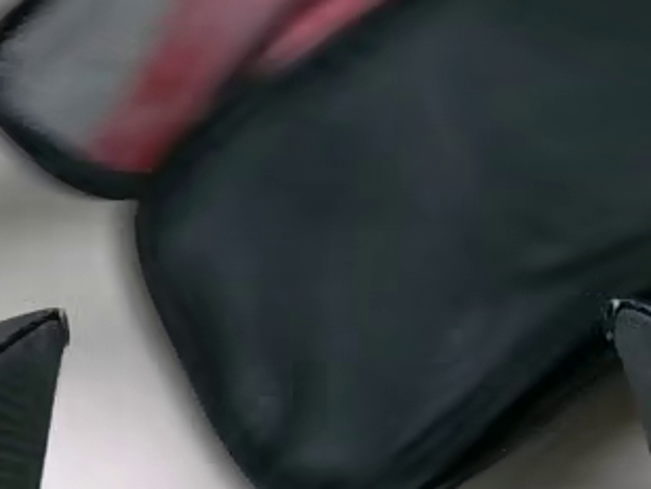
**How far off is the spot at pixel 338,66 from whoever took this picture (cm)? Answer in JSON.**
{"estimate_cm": 24.2}

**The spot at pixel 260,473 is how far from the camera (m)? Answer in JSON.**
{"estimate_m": 0.180}

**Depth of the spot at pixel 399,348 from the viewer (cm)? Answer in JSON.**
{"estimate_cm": 18.7}

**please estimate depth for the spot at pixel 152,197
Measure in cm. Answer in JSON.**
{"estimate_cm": 23.7}

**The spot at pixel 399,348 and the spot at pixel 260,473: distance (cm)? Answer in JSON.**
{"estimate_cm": 4.1}

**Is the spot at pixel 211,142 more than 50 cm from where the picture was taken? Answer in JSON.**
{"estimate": false}

